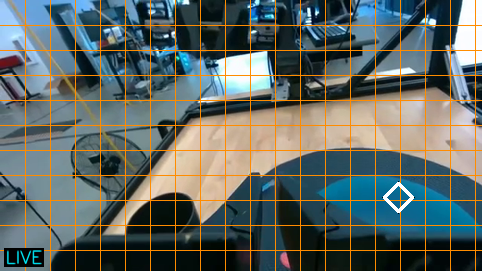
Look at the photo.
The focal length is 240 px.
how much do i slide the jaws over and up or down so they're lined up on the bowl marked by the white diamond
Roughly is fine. right: 0.19 m / down: 0.12 m
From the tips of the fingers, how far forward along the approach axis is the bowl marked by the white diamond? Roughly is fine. 0.17 m
